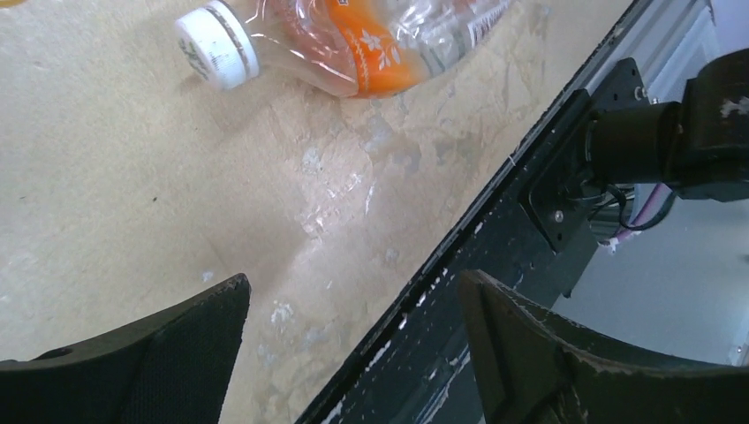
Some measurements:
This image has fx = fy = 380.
Horizontally in the image, the black rail at pixel column 495, row 265 is, relative to the bottle at pixel column 353, row 44, to the right.
the on-screen vertical direction for getting the black rail at pixel column 495, row 265 to the bottle at pixel column 353, row 44 is up
the black rail at pixel column 495, row 265 is the destination; in depth from the camera, the bottle at pixel column 353, row 44 goes farther
